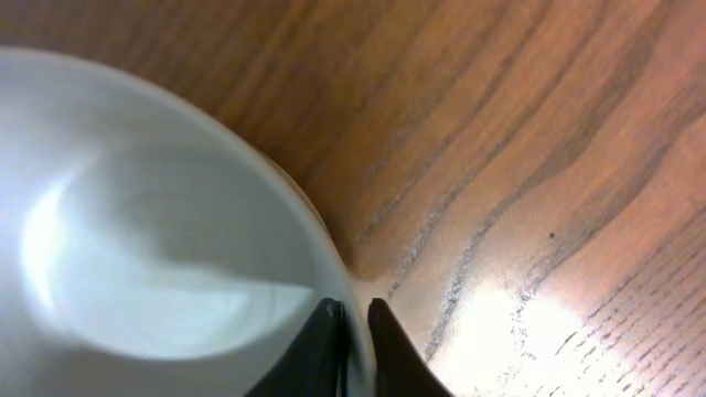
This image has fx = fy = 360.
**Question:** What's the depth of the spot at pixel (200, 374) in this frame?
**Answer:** Maybe 4.8 in.

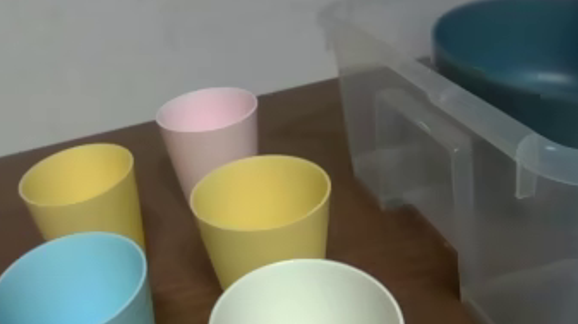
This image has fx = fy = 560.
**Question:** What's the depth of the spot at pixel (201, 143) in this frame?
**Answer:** Maybe 14.7 in.

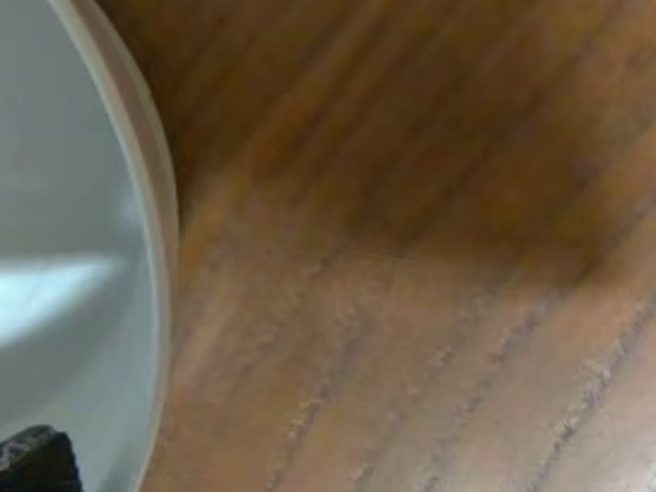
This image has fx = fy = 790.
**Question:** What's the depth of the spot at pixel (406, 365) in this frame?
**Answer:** Maybe 5.2 in.

